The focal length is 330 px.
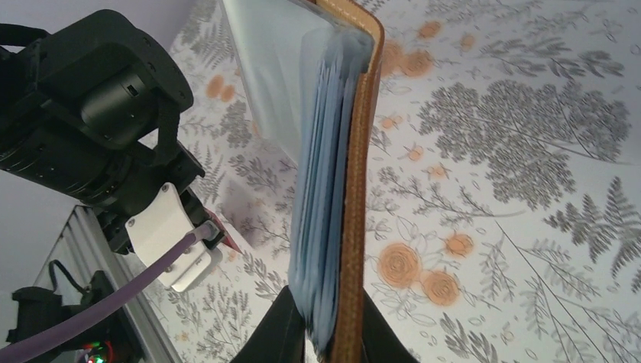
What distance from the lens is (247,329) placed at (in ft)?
1.214

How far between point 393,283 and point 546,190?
0.144m

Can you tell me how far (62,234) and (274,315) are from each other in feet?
2.742

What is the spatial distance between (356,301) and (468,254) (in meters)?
0.235

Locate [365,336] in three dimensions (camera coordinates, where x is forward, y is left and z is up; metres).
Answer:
(0.062, -0.009, -0.029)

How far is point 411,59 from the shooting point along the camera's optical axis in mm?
343

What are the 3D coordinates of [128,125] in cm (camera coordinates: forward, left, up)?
(20.9, 12.3, 3.6)

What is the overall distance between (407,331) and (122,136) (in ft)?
0.869

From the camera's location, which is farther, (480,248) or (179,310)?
(179,310)

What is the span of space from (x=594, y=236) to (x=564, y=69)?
0.134 meters

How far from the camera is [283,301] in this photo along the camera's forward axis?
0.079m

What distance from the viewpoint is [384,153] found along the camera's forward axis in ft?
1.089

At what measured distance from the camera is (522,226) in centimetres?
25.1

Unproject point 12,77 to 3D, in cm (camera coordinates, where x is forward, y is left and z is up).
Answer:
(18.8, 17.8, 6.0)

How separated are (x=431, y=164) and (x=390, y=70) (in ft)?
0.389

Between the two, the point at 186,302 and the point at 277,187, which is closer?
the point at 277,187

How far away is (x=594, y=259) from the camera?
0.224 m

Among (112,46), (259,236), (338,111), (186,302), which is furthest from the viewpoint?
(186,302)

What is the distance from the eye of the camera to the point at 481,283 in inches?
10.09

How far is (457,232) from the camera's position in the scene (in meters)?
0.276

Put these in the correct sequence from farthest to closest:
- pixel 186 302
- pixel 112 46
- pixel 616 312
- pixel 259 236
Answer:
pixel 186 302, pixel 259 236, pixel 616 312, pixel 112 46

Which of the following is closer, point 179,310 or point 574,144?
point 574,144

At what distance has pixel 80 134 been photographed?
0.213 meters
